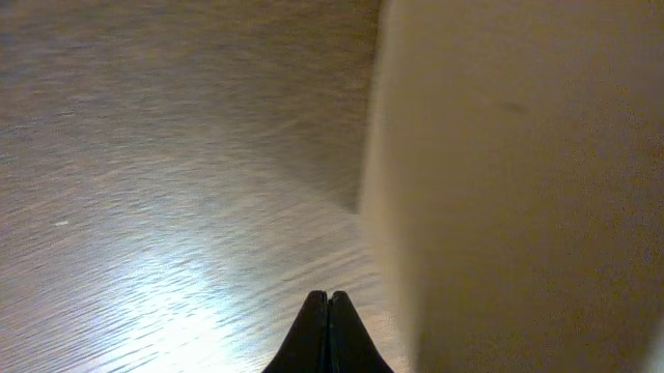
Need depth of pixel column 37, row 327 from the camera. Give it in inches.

About 6.3 inches.

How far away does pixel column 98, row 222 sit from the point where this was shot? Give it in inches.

About 5.5 inches.

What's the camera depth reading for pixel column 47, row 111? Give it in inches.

About 4.6 inches.

